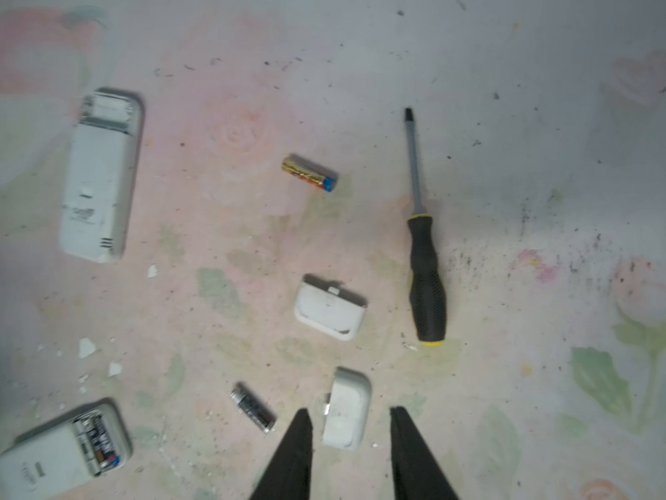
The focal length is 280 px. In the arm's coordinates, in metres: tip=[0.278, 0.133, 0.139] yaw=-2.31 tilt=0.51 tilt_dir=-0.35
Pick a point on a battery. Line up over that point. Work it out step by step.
Battery: pixel (249, 405)
Spot straight below the gripper: (378, 331)
Error right in the picture ~ -0.105 m
Error up in the picture ~ -0.059 m
Picture right, in the arm's axes = (cos(yaw), sin(yaw)) = (cos(-2.31), sin(-2.31)) = (-0.674, -0.739)
Picture up, in the arm's axes = (-sin(yaw), cos(yaw)) = (0.739, -0.674)
Move = error right * picture right + error up * picture up = -0.105 * (-0.674, -0.739) + (-0.059) * (0.739, -0.674) = (0.027, 0.117) m
Goal = tip + move = (0.278, 0.133) + (0.027, 0.117) = (0.305, 0.250) m
Length of the move = sqrt(0.027**2 + 0.117**2) = 0.120 m
Lined up before moving (within 0.02 m)? 0.120 >= 0.02, so no
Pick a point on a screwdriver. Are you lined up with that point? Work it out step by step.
Screwdriver: pixel (427, 294)
Spot straight below the gripper: (378, 331)
Error right in the picture ~ 0.035 m
Error up in the picture ~ 0.030 m
Picture right, in the arm's axes = (cos(yaw), sin(yaw)) = (cos(-2.31), sin(-2.31)) = (-0.674, -0.739)
Picture up, in the arm's axes = (-sin(yaw), cos(yaw)) = (0.739, -0.674)
Move = error right * picture right + error up * picture up = 0.035 * (-0.674, -0.739) + 0.030 * (0.739, -0.674) = (-0.001, -0.046) m
Goal = tip + move = (0.278, 0.133) + (-0.001, -0.046) = (0.277, 0.087) m
Length of the move = sqrt((-0.001)**2 + (-0.046)**2) = 0.046 m
Lined up (within 0.02 m)? 0.046 >= 0.02, so no
